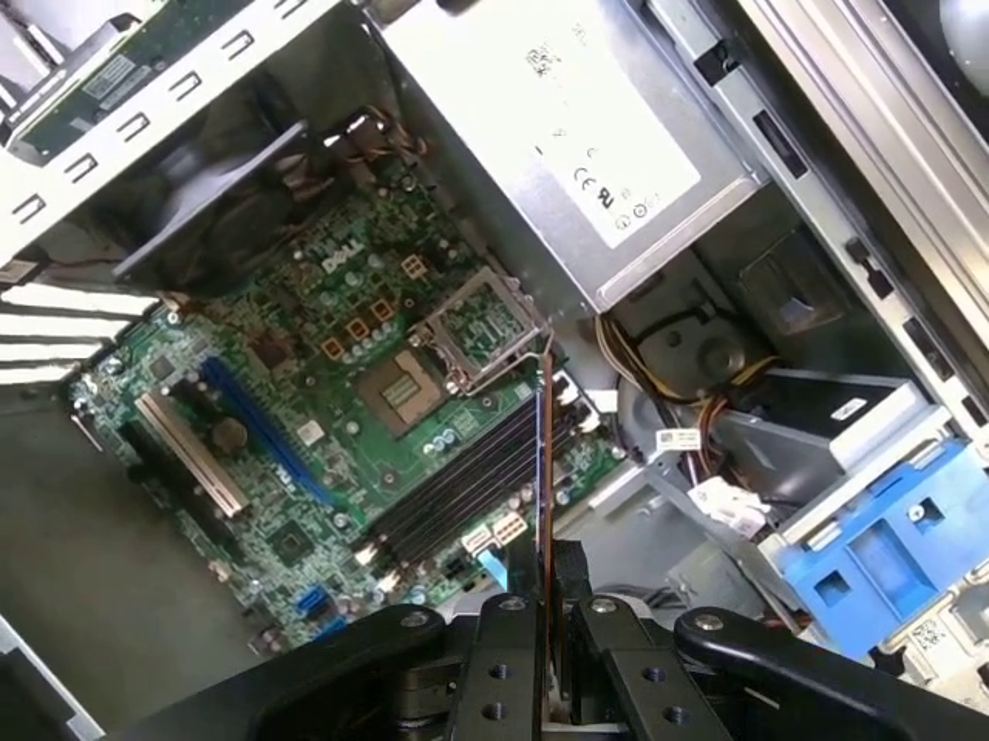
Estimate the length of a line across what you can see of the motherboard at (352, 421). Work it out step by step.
Physical size ~ 24.8 cm
Edges: (195, 545), (519, 290)
Size in pixels = sqrt((519 - 195)**2 + (545 - 290)**2) = 412 px
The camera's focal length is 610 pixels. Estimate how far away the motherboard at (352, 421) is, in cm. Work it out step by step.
Distance = focal length * physical size / size in pixels = 610 * 24.8 / 412 = 36.7 cm
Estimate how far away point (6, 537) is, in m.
0.27
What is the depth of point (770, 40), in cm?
20.5
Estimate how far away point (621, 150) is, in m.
0.22
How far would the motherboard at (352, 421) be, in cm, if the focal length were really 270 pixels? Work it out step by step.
Distance = focal length * physical size / size in pixels = 270 * 24.8 / 412 = 16.3 cm
